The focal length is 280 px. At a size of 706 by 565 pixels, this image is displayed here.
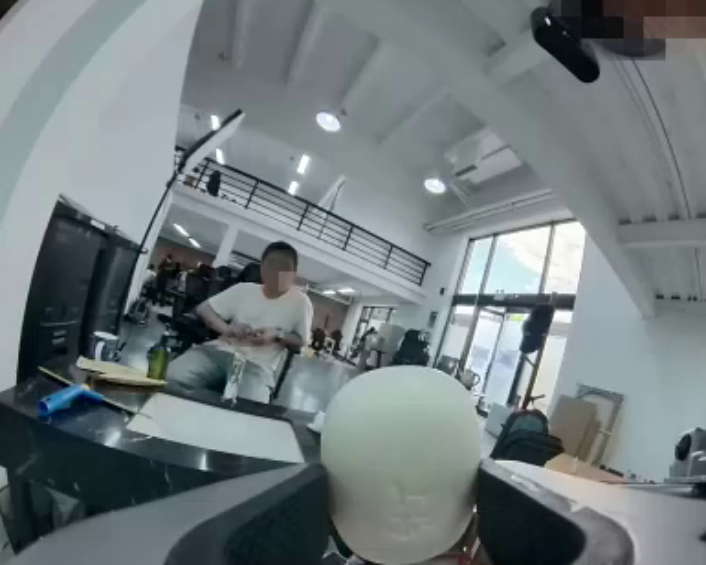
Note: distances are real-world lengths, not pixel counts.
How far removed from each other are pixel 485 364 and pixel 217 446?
5901 mm

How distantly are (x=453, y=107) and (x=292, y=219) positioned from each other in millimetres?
4380

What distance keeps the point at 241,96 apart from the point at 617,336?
29.220 ft

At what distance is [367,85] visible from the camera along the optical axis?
5518 millimetres

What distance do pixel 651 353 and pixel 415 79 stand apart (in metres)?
6.22

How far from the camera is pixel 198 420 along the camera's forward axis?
66.2 cm

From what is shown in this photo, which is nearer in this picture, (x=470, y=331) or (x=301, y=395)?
(x=301, y=395)

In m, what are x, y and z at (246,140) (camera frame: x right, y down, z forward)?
(-2.757, -3.670, 6.861)

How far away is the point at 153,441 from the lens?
475 millimetres

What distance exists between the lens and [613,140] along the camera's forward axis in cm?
129.2

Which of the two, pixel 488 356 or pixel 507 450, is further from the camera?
pixel 488 356

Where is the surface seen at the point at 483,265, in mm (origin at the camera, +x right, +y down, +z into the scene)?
(3189, -505, 6423)

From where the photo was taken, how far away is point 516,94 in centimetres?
132.4

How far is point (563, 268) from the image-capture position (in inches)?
174.88

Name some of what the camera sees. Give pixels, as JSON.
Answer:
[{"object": "soap", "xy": [398, 463]}]

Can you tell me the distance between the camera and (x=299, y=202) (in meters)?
7.34

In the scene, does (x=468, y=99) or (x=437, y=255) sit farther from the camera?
(x=437, y=255)

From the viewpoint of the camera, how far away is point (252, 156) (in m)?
7.20
